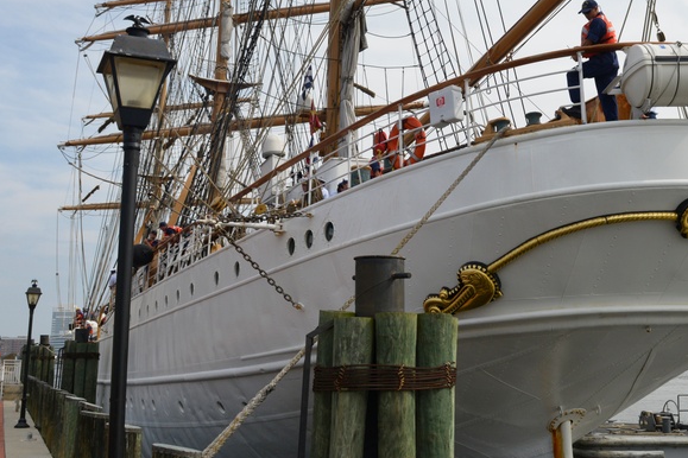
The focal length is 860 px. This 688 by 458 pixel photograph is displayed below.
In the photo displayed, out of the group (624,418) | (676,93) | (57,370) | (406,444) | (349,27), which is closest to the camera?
(406,444)

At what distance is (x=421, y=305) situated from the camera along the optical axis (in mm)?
8235

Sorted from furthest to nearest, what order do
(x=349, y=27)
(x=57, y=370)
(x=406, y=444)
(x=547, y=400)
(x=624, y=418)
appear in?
1. (x=624, y=418)
2. (x=57, y=370)
3. (x=349, y=27)
4. (x=547, y=400)
5. (x=406, y=444)

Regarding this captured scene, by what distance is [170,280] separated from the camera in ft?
49.1

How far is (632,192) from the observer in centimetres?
696

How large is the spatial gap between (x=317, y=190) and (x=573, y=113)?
337 cm

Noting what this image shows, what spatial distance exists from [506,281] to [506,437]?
6.42 feet

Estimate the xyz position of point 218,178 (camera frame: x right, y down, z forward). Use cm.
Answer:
(-245, -100, 1716)

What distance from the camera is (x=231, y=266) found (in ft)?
37.3

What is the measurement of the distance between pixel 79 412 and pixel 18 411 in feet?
49.2

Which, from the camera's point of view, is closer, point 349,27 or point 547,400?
point 547,400

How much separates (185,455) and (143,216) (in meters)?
22.7

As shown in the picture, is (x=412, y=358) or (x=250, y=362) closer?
(x=412, y=358)

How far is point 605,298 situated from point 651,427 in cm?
1525

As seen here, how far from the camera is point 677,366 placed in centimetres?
845

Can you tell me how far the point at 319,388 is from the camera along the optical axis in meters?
5.59

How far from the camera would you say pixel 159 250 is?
18101 millimetres

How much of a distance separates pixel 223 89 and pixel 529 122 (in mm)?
17345

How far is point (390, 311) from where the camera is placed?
5.66m

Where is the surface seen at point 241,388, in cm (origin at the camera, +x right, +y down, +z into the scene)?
(-128, 201, 1122)

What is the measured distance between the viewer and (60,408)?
12.4 m

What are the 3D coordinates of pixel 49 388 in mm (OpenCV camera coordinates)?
(-4944, 2678, 15272)

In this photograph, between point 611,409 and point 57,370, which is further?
point 57,370
